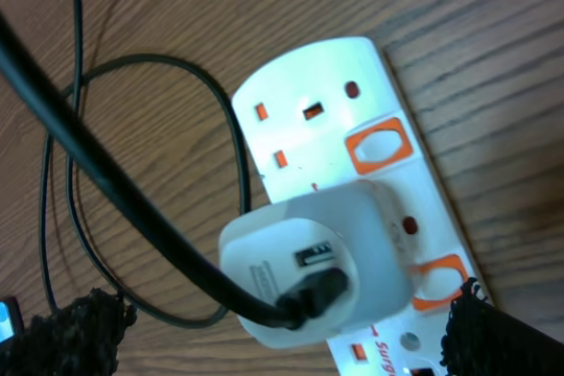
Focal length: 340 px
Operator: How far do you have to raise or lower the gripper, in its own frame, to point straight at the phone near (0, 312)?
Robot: down 19.2 cm
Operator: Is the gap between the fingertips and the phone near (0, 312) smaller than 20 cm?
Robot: no
